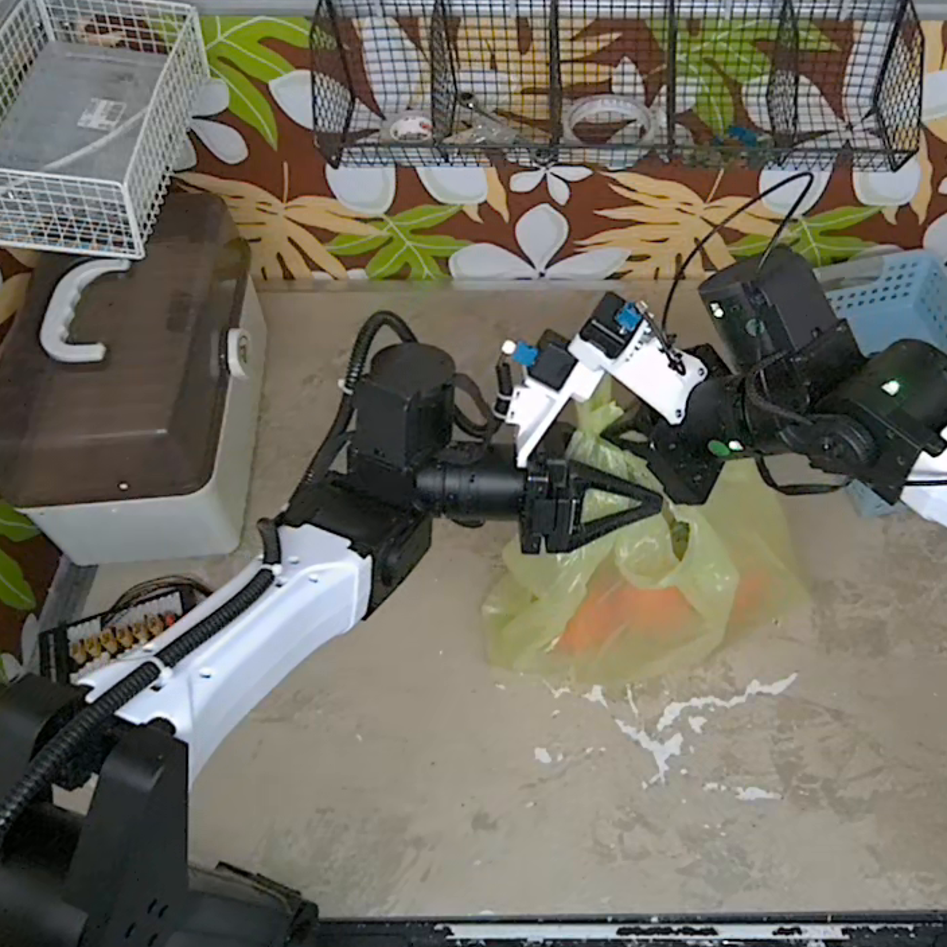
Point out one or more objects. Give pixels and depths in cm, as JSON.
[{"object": "black wire basket", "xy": [560, 58], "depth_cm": 98.7}]
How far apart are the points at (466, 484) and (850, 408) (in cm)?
28.0
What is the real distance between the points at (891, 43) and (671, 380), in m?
0.512
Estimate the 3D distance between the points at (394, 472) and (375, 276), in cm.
66.0
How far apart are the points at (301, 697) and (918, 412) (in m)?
0.637
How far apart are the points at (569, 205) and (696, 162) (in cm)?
25.6
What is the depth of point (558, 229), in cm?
120.7
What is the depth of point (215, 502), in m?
0.908
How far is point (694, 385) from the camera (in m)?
0.678
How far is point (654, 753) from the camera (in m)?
0.874
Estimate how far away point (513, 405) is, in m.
0.692
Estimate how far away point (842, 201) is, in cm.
116.2
